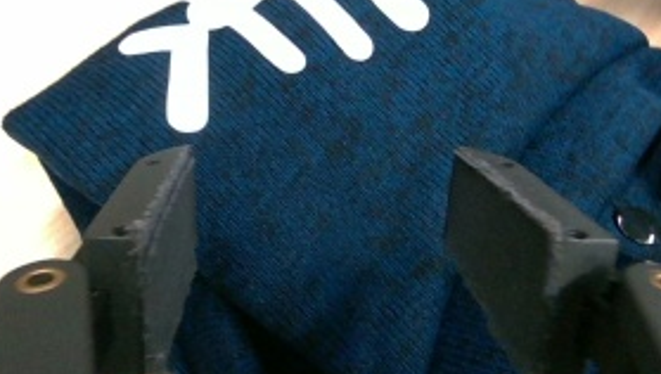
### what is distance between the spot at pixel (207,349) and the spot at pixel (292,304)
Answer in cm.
2.6 cm

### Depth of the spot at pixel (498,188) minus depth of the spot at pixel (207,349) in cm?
-4.4 cm

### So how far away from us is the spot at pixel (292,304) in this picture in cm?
12.3 cm

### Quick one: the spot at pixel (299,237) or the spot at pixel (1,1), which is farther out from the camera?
the spot at pixel (1,1)

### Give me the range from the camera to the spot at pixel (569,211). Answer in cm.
7.9 cm

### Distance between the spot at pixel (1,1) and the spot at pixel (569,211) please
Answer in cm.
22.7 cm

